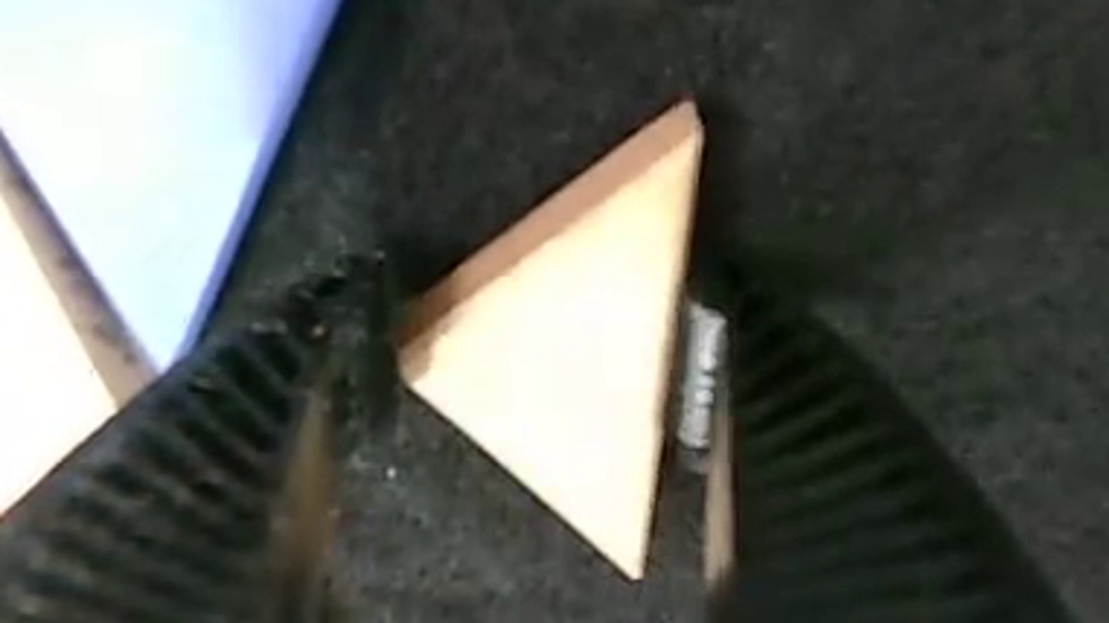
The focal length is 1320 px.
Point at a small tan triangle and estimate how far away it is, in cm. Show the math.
Position in the image: (571, 356)
Edges: (411, 309), (676, 342)
Apparent size = sqrt((676 - 411)^2 + (342 - 309)^2) = 267 px
Real size ≈ 2.5 cm
Depth = focal length * real size / apparent size = 1320 * 2.5 / 267 = 12.4 cm
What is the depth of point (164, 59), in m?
0.105
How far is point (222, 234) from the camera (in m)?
0.113
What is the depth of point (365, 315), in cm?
11.5
